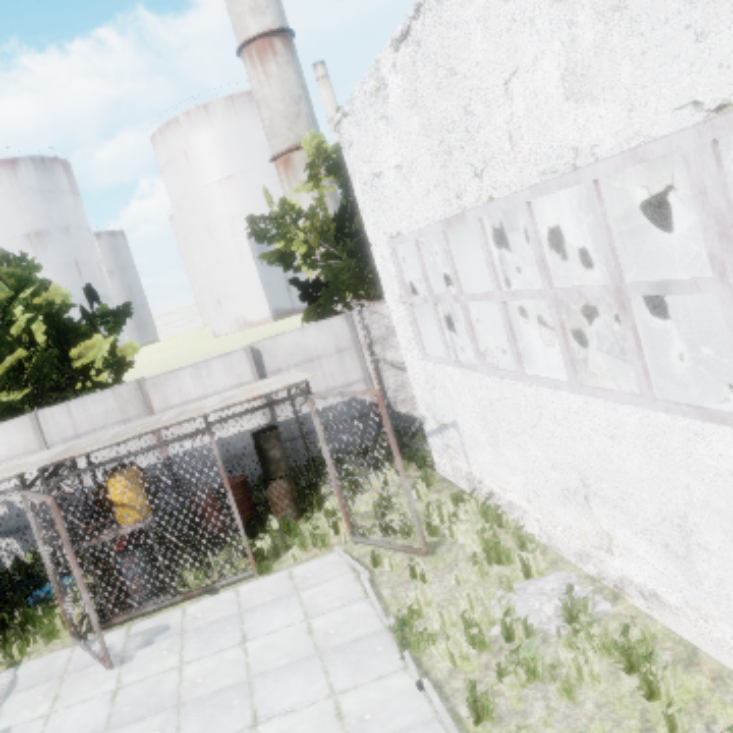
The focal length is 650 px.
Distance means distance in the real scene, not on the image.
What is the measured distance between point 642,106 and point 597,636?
5470mm

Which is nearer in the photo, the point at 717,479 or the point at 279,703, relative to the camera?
the point at 717,479

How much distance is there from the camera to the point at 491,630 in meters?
8.74

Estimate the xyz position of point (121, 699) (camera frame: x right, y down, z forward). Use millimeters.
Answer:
(-3563, 4773, 9136)

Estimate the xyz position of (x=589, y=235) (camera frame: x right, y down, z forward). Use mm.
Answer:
(4811, -2949, 15200)

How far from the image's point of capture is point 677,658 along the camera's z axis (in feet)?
24.7

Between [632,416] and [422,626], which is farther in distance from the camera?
[422,626]

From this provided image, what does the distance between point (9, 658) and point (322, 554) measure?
5.99 meters

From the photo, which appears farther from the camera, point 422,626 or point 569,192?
point 569,192

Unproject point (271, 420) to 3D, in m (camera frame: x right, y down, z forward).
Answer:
(-2.63, 1.42, 17.31)

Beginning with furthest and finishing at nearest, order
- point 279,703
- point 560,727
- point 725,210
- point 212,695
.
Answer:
point 212,695, point 279,703, point 560,727, point 725,210

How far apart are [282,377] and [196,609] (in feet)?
16.5

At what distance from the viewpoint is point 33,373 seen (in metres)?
16.8

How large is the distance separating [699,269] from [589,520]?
938 centimetres

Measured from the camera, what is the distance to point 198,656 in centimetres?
977

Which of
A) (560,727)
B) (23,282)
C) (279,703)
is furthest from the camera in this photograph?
(23,282)

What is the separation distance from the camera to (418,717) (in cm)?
748

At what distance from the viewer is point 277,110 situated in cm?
6030

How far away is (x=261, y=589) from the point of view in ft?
37.6

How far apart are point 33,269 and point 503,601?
1631 centimetres

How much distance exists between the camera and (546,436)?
9.29 m

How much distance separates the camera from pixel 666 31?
16.9 feet

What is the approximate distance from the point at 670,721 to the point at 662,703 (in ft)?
1.39
